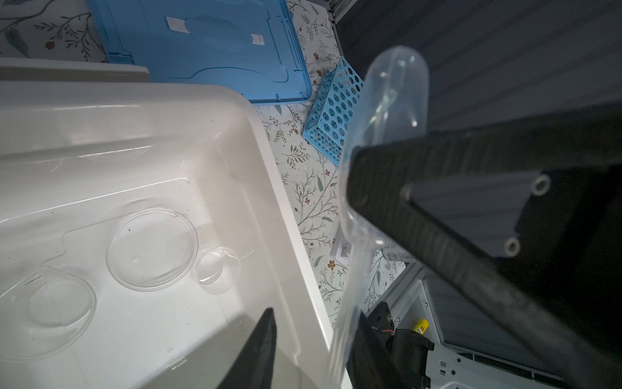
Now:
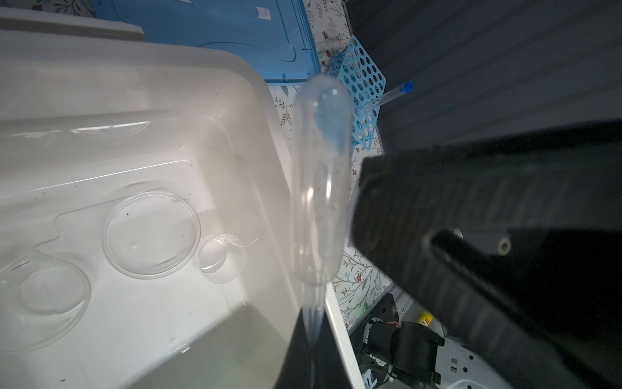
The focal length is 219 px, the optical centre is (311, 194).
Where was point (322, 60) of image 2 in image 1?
[313, 80]
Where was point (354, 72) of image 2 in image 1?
[343, 90]
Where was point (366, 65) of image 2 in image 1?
[355, 83]
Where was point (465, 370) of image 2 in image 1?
[452, 372]
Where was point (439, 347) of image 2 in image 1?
[429, 351]
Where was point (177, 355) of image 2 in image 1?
[175, 367]
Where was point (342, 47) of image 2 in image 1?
[333, 67]
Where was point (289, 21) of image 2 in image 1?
[281, 45]
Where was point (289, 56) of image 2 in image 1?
[282, 77]
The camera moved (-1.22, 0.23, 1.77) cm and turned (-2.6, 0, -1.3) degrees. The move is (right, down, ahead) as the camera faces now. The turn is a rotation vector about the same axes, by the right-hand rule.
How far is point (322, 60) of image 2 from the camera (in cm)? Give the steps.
Same point in image 1: (313, 80)
Lens distortion: small, but non-square pixels can throw off triangulation
Depth by eye: about 47.9 cm
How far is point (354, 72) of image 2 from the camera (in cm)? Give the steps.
Same point in image 1: (343, 90)
Lens distortion: small, but non-square pixels can throw off triangulation
Depth by eye: about 45.0 cm
